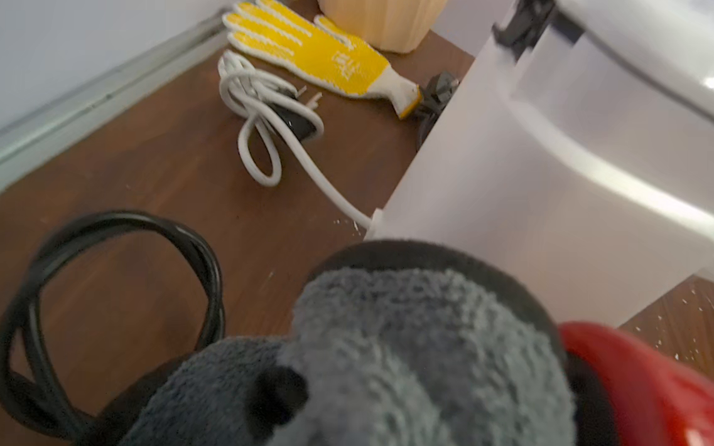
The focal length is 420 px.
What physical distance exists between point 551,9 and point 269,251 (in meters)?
0.23

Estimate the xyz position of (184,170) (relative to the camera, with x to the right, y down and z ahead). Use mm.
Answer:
(-126, -37, 324)

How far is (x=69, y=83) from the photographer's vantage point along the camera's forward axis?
314 mm

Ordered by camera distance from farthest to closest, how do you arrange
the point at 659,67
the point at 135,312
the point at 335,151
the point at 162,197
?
the point at 335,151, the point at 162,197, the point at 135,312, the point at 659,67

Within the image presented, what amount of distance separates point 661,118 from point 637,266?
64 mm

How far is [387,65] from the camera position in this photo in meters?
0.50

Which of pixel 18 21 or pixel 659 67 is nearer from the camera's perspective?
pixel 659 67

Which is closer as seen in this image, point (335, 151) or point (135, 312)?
point (135, 312)

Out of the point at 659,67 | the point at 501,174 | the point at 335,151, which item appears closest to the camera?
the point at 659,67

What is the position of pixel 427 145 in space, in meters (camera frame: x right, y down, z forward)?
(0.041, -0.041, 0.236)

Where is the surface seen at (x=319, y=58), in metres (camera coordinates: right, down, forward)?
(-0.040, -0.170, 0.466)

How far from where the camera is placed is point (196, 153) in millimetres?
337

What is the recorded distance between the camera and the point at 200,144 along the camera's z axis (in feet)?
1.13

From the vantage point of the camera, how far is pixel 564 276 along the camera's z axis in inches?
7.23

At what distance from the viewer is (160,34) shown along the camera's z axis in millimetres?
377

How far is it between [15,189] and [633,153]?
0.33 metres

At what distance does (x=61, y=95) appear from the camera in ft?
1.03

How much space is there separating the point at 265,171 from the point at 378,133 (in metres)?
0.13

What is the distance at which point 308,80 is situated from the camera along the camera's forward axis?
17.39 inches

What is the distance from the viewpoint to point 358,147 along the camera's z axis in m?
0.41

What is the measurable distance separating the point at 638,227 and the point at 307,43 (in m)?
0.40

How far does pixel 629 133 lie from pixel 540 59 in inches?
1.60
